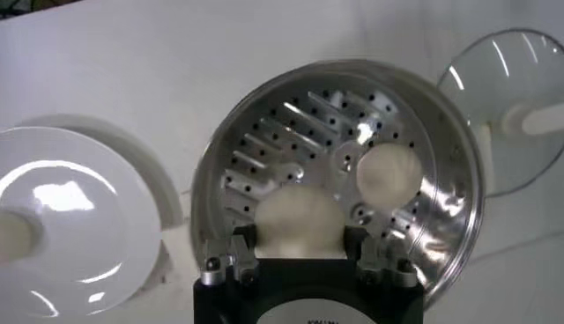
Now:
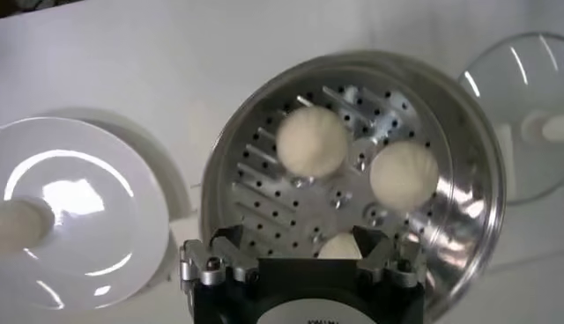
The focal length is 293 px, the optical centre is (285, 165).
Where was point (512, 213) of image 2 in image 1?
[495, 204]
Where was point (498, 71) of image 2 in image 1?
[479, 67]
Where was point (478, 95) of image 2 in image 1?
[461, 89]
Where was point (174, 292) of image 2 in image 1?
[171, 294]
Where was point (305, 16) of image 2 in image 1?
[289, 17]
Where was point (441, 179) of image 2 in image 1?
[424, 178]
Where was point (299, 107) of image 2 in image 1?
[285, 113]
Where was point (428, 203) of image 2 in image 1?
[413, 201]
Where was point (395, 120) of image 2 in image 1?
[379, 122]
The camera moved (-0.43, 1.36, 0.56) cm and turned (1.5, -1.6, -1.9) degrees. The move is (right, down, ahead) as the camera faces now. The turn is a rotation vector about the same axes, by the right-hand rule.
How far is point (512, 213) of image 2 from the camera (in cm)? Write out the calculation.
Same point in image 1: (495, 204)
Lens distortion: small
With the camera's turn undone = (495, 204) rotated by (-1.5, 1.6, 1.9) degrees = (507, 220)
Parallax in y = 220 - 213 = 7 px, too small to triangulate
Estimated depth: about 53.4 cm
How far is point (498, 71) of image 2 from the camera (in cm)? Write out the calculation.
Same point in image 1: (479, 67)
Lens distortion: small
With the camera's turn undone = (479, 67) rotated by (-1.5, 1.6, 1.9) degrees = (492, 80)
Parallax in y = 80 - 71 = 9 px, too small to triangulate
Estimated depth: about 48.4 cm
